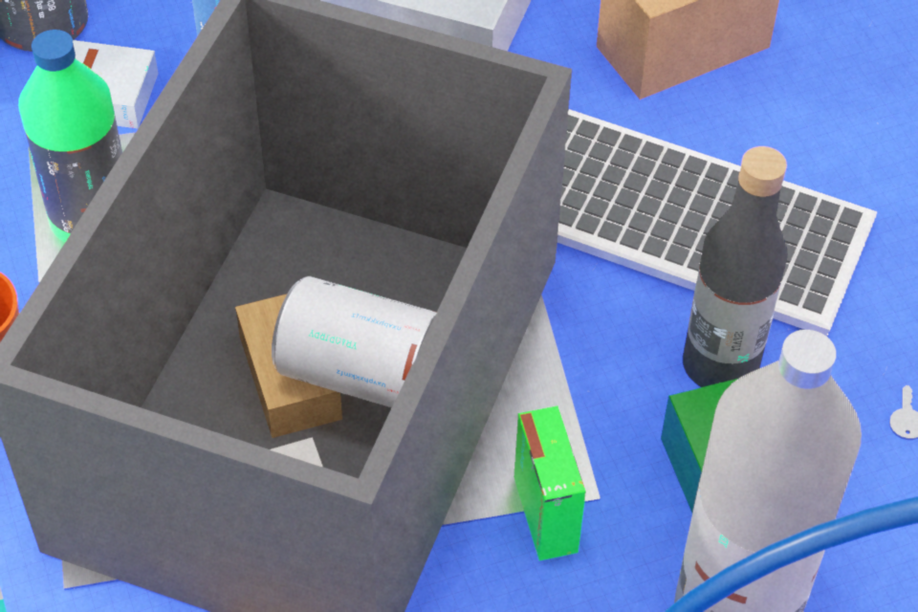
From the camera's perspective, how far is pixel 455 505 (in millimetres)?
1339

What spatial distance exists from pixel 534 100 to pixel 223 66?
22.8cm

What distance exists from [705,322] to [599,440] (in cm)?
11.9

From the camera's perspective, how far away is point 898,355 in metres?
1.43

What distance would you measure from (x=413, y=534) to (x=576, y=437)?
19.1 centimetres

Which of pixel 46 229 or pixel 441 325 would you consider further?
pixel 46 229

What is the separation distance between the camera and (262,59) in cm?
139.1

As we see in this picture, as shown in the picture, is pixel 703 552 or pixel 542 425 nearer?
pixel 703 552

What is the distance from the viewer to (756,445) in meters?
1.08

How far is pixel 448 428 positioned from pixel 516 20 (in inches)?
19.97

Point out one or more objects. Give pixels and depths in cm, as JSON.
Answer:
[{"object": "bottle", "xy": [68, 130], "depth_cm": 137.1}]

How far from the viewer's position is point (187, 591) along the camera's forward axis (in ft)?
4.17

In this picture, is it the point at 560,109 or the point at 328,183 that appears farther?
the point at 328,183

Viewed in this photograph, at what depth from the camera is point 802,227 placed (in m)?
1.48

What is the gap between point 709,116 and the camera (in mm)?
1578

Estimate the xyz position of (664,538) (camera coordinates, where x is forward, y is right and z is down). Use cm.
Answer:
(132.8, 14.8, 16.8)

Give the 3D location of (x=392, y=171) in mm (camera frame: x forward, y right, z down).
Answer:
(1438, -52, -105)

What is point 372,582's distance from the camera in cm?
116.2
